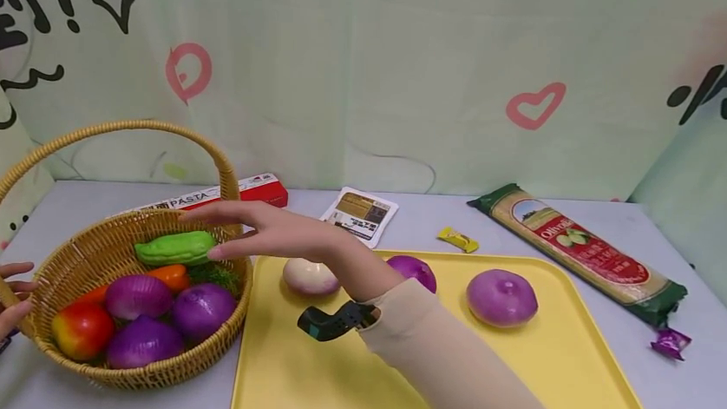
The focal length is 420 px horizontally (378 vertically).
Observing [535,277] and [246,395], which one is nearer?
[246,395]

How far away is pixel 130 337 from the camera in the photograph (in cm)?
38.7

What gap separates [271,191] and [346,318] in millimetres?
337

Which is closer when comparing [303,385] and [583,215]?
[303,385]

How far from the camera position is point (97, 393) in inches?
16.09

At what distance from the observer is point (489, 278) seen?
1.819ft

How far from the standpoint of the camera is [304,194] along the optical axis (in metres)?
0.71

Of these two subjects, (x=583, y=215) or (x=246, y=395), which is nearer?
(x=246, y=395)

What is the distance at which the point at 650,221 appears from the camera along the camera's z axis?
2.552ft

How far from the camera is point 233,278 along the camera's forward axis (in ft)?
1.75

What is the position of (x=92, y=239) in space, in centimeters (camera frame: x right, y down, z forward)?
(-35.3, 4.9, 49.8)

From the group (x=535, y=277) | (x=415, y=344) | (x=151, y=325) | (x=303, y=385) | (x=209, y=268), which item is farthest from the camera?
(x=535, y=277)

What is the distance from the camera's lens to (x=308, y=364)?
1.556ft

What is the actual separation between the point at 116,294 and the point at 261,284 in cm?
18.4

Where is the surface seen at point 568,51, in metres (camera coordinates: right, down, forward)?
(0.261, -0.221, 0.630)

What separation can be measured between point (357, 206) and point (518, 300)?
27.8 cm

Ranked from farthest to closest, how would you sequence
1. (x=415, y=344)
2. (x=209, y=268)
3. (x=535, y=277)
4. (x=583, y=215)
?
(x=583, y=215) > (x=535, y=277) > (x=209, y=268) > (x=415, y=344)

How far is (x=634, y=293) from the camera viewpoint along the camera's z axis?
0.61 metres

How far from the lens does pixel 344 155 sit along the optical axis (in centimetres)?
68.2

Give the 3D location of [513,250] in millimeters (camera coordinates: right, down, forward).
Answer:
(212, 75, 664)

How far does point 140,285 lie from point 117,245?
14.2cm

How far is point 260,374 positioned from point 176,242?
8.32 inches

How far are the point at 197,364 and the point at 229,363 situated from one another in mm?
41
